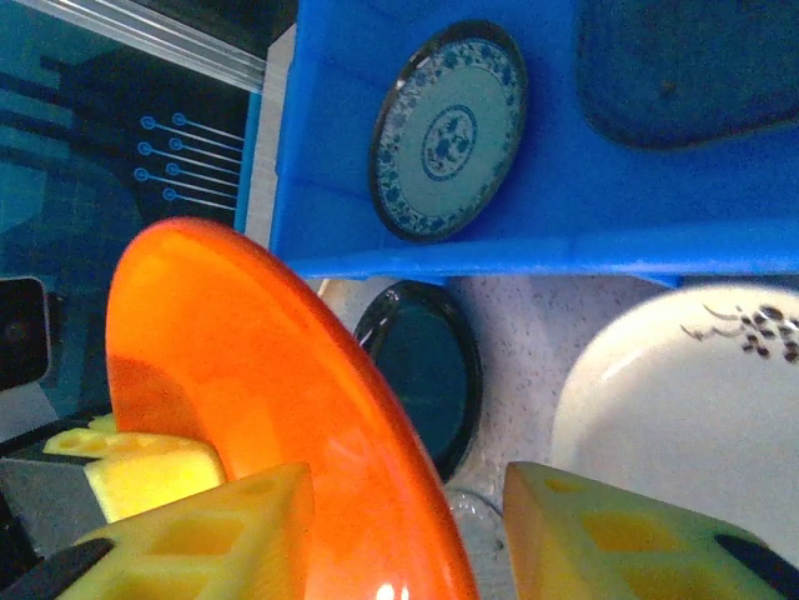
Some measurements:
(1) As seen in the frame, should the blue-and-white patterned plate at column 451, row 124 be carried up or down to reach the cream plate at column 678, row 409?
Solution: down
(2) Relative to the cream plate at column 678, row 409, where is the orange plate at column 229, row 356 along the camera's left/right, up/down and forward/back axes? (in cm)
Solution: left: 17.2, then up: 3.3, then back: 8.9
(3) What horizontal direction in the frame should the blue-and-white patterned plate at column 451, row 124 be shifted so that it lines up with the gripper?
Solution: left
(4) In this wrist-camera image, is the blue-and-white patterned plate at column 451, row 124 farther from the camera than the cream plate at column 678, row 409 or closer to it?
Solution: farther
